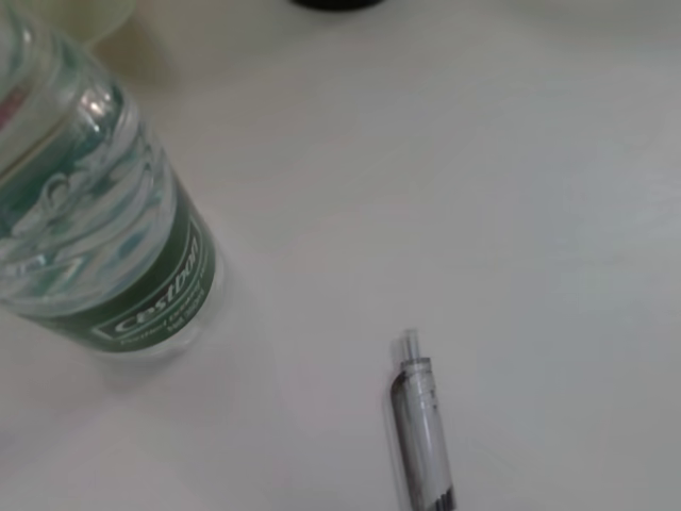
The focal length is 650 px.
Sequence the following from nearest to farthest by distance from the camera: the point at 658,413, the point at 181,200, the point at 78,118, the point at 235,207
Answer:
the point at 78,118, the point at 181,200, the point at 658,413, the point at 235,207

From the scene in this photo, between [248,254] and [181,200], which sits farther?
[248,254]

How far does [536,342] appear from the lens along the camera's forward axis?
239 mm

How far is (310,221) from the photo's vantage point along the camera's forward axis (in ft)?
0.84

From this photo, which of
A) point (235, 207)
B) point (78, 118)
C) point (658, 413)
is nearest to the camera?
point (78, 118)

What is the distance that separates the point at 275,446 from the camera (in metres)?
0.23

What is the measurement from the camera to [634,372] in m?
0.23

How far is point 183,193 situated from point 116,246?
3.9 centimetres

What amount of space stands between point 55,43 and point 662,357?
218mm

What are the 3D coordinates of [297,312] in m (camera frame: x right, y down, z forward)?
(-0.014, 0.021, 0.246)

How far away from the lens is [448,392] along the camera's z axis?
23.4 cm

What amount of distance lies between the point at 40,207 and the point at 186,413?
0.12m

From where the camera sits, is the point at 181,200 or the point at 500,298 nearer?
the point at 181,200

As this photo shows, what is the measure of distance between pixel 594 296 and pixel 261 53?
0.17 m

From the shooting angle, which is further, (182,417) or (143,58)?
(143,58)

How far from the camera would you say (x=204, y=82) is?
27.9 cm

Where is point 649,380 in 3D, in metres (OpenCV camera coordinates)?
(0.113, 0.044, 0.234)

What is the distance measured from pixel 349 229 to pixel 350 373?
0.185 ft

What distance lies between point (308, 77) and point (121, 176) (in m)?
0.14

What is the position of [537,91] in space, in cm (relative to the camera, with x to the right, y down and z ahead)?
(8.5, -7.0, 27.3)

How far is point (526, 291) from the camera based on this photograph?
245 millimetres

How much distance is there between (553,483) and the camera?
0.734 ft

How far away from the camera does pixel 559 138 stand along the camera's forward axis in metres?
0.27
